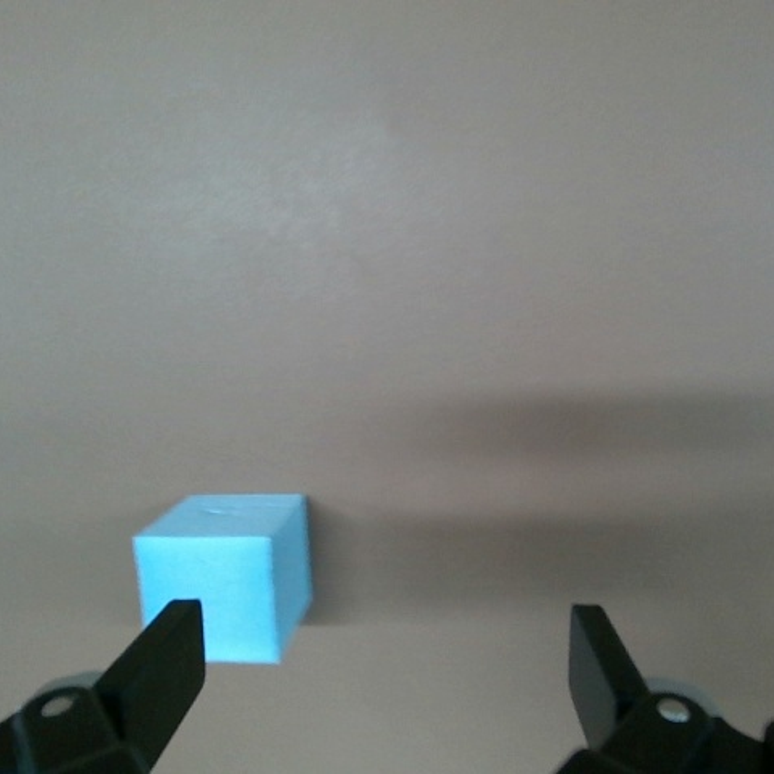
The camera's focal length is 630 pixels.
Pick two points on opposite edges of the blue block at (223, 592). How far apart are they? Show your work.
Physical span ≈ 7.9 cm
Endpoints: (222, 495), (224, 659)
Span in pixels = √((224 - 222)² + (659 - 495)²) = 164 px
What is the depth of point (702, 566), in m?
0.32
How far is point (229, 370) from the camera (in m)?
0.31
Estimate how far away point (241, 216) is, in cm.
30.3
